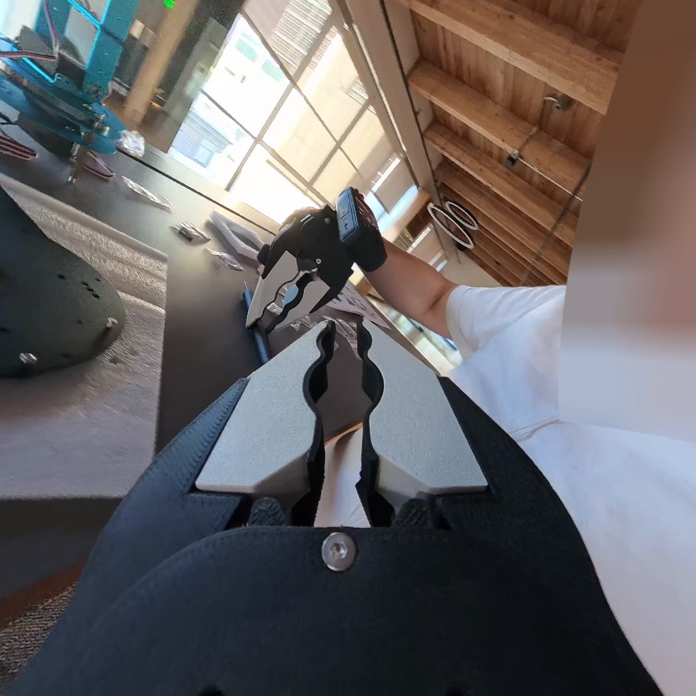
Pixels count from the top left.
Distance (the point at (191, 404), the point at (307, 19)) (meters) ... 4.60
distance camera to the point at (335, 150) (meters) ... 4.66
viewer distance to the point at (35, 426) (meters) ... 0.14
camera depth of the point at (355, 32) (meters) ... 3.38
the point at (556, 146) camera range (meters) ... 3.38
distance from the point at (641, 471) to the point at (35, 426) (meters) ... 0.33
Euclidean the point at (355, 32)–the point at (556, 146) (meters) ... 2.67
